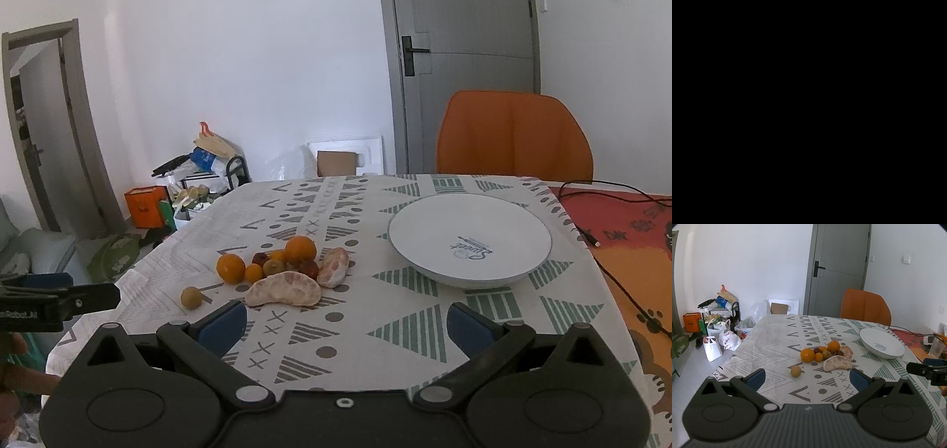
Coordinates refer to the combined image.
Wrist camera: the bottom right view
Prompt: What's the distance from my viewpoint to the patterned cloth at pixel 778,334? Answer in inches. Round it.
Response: 19 in or so.

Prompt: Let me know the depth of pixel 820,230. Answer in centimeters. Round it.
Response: About 130 cm from the camera.

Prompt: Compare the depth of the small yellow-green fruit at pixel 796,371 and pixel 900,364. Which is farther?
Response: Pixel 900,364 is deeper.

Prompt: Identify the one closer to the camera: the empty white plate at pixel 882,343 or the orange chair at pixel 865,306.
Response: The empty white plate is in front.

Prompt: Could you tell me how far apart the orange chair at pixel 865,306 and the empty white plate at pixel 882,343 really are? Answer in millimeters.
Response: Roughly 567 mm in a straight line.

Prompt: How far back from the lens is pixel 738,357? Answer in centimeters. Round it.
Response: Around 33 cm.

